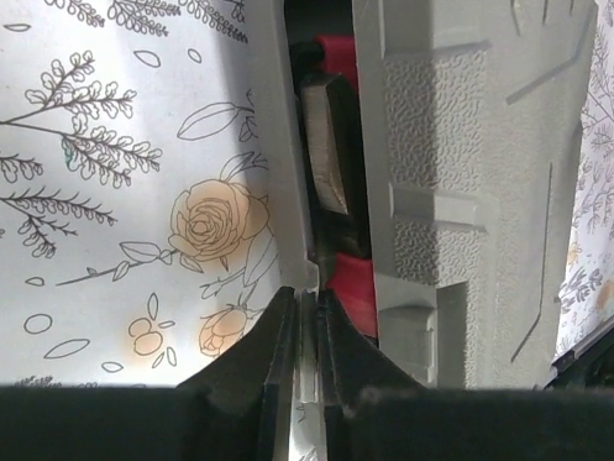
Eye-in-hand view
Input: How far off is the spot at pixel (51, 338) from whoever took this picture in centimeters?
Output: 12.9
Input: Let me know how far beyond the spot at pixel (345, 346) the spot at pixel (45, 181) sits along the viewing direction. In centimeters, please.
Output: 2.3
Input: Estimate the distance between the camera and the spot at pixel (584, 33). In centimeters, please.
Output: 15.5
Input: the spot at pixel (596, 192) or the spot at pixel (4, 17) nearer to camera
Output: spot at pixel (4, 17)
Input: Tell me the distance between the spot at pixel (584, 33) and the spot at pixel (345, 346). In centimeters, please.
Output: 13.6
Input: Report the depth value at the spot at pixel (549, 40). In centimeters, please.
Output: 13.1
